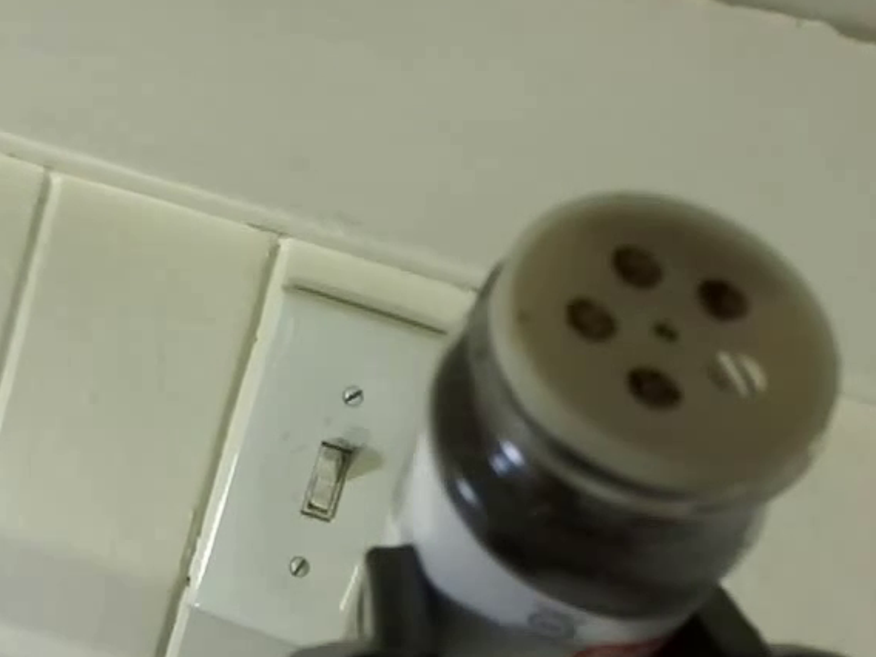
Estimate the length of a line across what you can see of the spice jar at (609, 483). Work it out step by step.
Physical span ≈ 4.1 cm
Endpoints: (441, 360), (728, 570)
Span in pixels = √((728 - 441)² + (570 - 360)²) = 356 px
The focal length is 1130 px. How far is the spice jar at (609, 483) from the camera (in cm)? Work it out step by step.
Distance from the camera = focal length × physical span / span in pixels = 1130 × 4.1 / 356 = 13.0 cm
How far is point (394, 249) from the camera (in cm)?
33.7
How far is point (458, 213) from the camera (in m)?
0.333
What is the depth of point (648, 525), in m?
0.120
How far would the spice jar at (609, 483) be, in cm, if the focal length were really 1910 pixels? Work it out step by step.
Distance from the camera = focal length × physical span / span in pixels = 1910 × 4.1 / 356 = 22.0 cm
